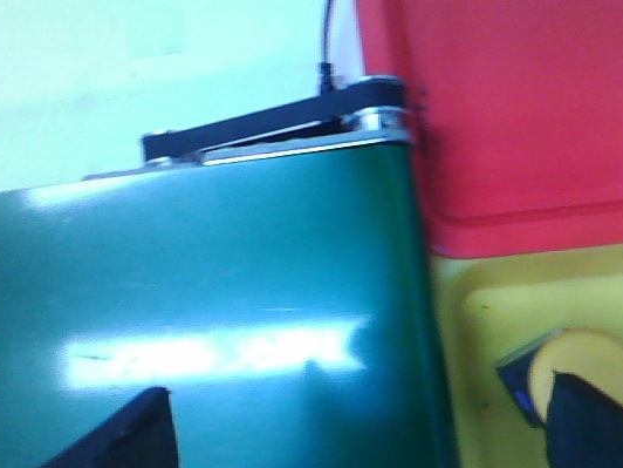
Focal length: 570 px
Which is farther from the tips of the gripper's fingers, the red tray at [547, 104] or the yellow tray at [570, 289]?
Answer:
red tray
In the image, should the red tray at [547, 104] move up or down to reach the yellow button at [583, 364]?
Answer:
down
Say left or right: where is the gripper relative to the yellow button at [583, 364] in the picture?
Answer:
left
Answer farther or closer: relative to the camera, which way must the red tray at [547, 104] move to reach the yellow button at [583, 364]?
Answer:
closer
